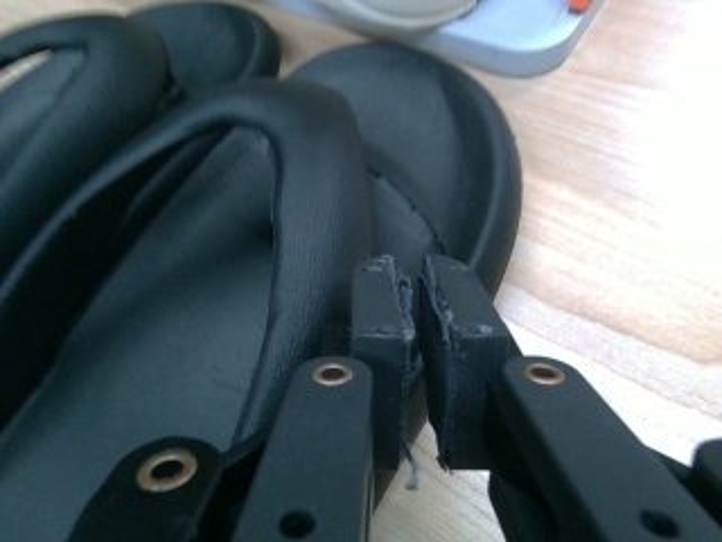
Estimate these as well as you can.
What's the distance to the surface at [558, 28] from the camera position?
20 centimetres
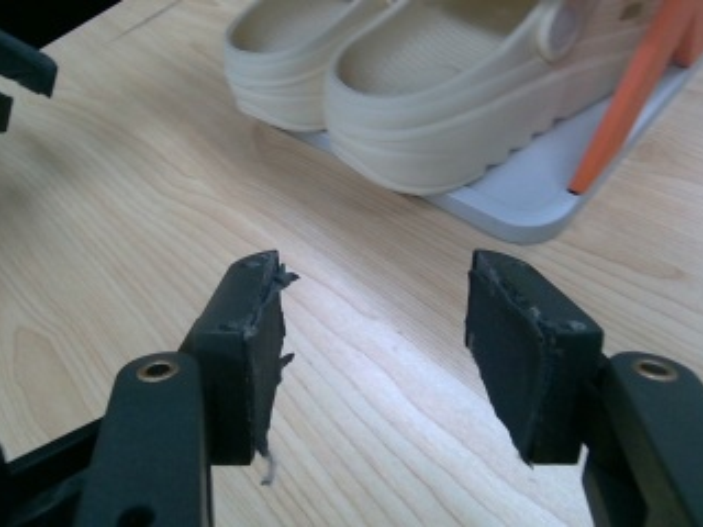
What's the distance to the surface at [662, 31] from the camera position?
18 centimetres
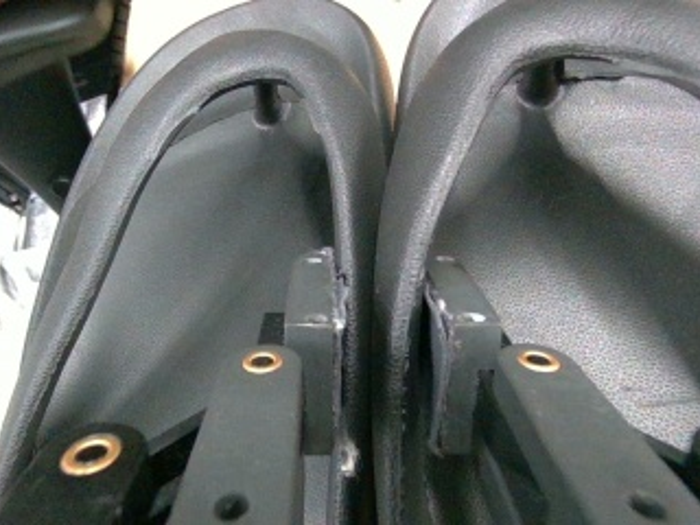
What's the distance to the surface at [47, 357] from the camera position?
12 centimetres
